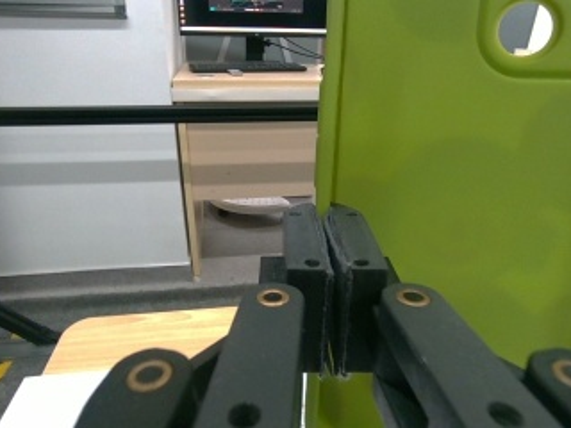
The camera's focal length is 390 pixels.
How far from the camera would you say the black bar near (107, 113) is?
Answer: 36.2 inches.
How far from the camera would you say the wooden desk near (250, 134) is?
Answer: 52.4 inches.
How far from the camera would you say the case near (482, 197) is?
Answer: 6.0 inches.
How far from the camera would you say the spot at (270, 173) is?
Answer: 55.7 inches.
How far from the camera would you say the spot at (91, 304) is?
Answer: 53.5 inches.
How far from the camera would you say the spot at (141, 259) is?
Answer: 56.8 inches.
